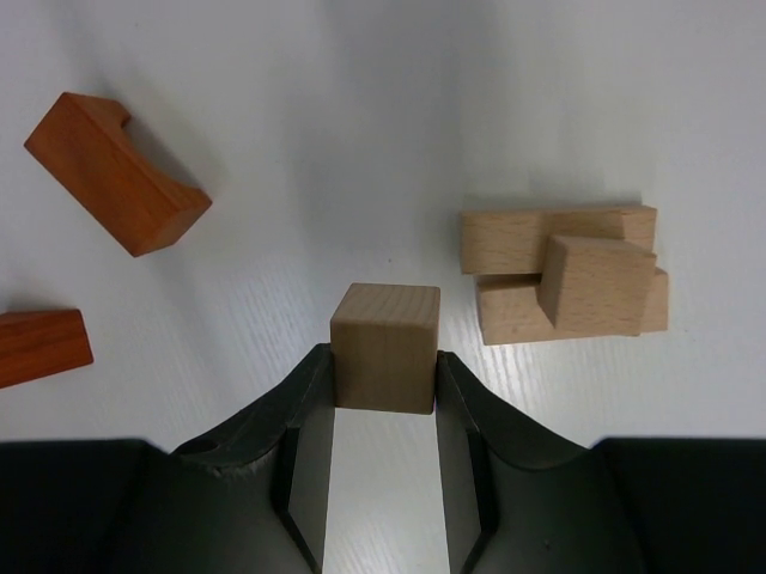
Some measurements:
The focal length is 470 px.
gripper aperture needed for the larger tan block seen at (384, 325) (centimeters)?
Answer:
2.9 centimeters
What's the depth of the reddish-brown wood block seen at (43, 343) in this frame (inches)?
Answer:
8.8 inches
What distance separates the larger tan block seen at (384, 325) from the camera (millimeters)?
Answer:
129 millimeters
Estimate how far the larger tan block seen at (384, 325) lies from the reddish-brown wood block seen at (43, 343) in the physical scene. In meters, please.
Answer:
0.190 meters
